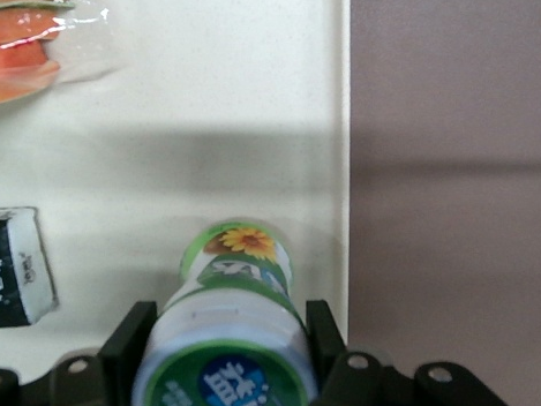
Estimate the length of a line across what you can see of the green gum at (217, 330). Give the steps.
Actual span ≈ 4.4 cm
Endpoints: (152, 330), (303, 330)
Span in the image = 303 - 152 = 151 px
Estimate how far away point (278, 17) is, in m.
0.195
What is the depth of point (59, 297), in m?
0.233
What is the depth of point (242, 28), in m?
0.197
